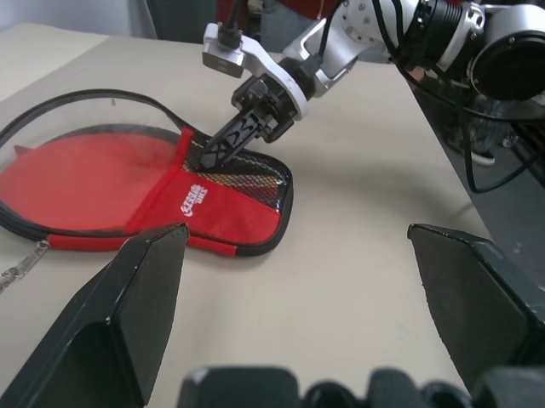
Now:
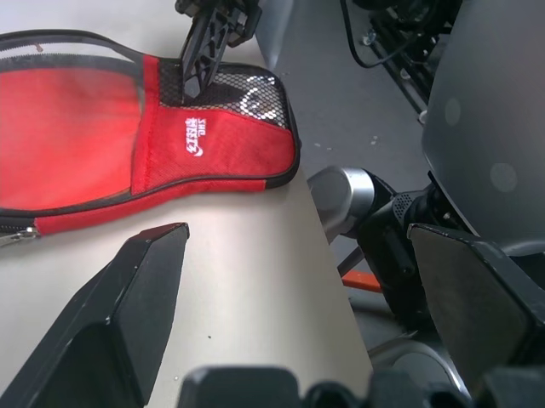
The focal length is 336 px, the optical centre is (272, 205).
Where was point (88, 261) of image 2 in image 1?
[295, 330]
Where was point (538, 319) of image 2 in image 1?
on the gripper
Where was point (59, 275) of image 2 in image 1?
[271, 338]
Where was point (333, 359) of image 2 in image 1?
out of view
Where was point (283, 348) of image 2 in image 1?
out of view
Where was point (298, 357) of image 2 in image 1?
out of view
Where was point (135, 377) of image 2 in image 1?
on the gripper
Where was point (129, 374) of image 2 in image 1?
on the gripper
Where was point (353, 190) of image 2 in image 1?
hidden
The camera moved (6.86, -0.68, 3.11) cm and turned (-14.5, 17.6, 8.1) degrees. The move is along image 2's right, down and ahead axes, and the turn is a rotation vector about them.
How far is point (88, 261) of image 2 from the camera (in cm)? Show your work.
In image 1: (295, 330)
Lens distortion: small
Corrected for the turn = (295, 330) rotated by (14.5, -17.6, -8.1) degrees = (203, 244)
Shift in x = 203 - 88 = 115 px
Pixels from centre = 203 - 272 = -69 px
Depth = (focal length * move right - pixels from centre * move ahead) / shift = (336 * 6.86 - (-69) * 3.11) / 115 = (2304.96 - (-214.59)) / 115 = 2519.55 / 115 = 21.9 cm
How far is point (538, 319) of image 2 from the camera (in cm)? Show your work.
In image 1: it moves with the camera, so can't triangulate
Depth: about 5.9 cm
